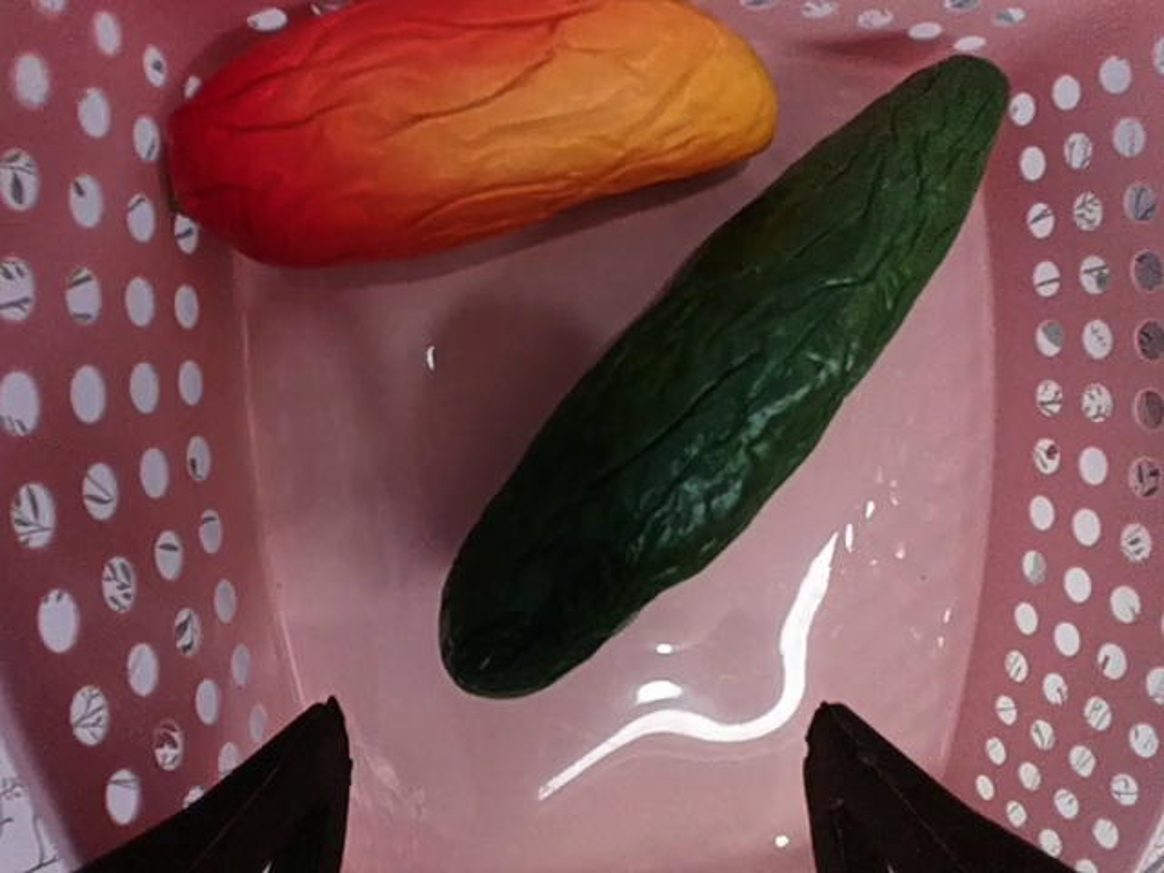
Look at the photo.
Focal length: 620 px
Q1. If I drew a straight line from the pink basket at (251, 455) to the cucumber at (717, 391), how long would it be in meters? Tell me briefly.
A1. About 0.101m apart.

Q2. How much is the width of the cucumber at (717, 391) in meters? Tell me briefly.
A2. Around 0.038m, I'd say.

